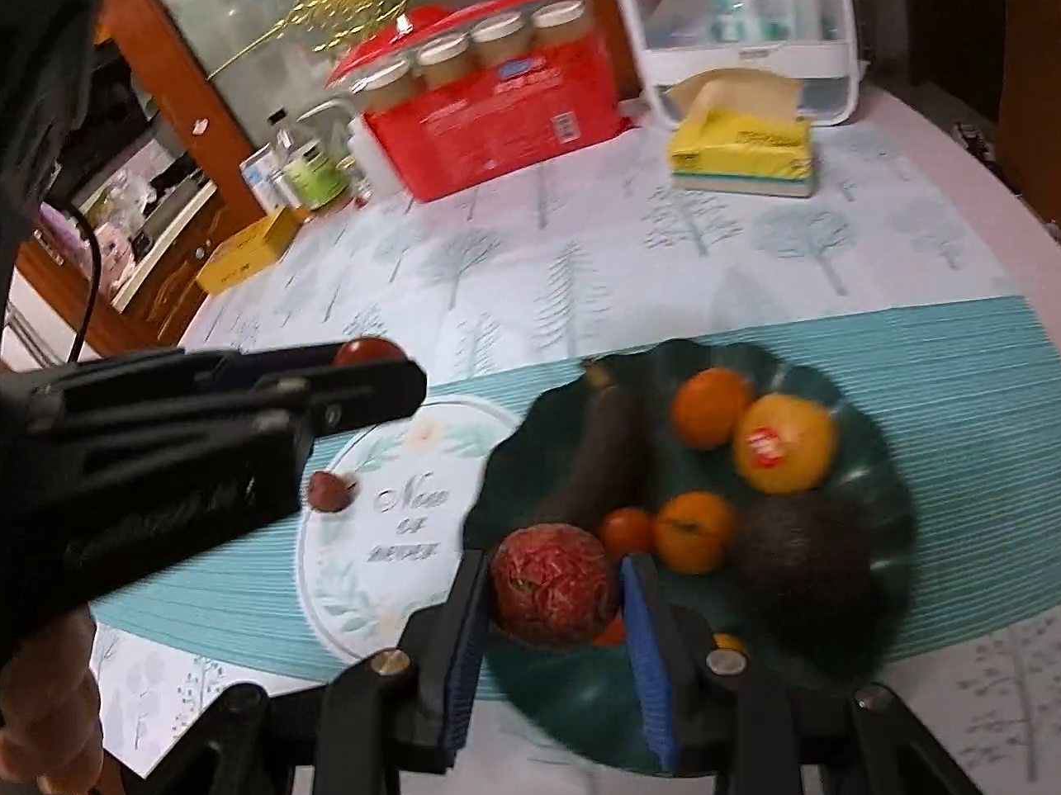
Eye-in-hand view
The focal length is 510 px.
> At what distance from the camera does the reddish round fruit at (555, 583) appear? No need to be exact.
The camera is 10 cm from the reddish round fruit at (555, 583).
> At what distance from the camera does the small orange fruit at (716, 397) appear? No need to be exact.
The camera is 25 cm from the small orange fruit at (716, 397).
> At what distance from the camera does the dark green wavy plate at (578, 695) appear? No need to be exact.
The camera is 21 cm from the dark green wavy plate at (578, 695).
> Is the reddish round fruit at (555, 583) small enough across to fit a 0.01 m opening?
No.
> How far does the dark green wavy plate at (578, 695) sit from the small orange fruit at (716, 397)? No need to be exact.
About 16 cm.
